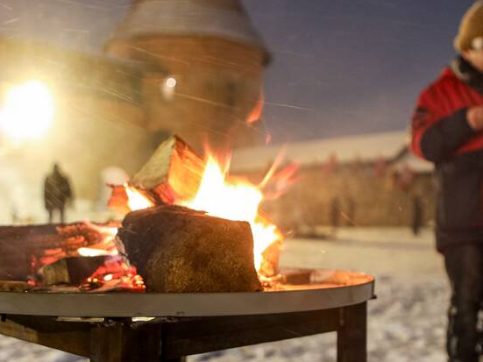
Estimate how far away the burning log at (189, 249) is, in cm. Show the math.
Edge pixels: (122, 248), (253, 246)
Physical span ≈ 28.6 cm
Span in the image = √((253 - 122)² + (248 - 246)²) = 131 px
Focal length ≈ 580 px
Depth = focal length · physical span / span in the image = 580 · 28.6 / 131 = 126.6 cm
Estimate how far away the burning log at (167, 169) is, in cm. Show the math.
Edge pixels: (194, 149), (153, 198)
Physical span ≈ 17.0 cm
Span in the image = √((194 - 153)² + (198 - 149)²) = 64 px
Depth = focal length · physical span / span in the image = 580 · 17.0 / 64 = 154.1 cm
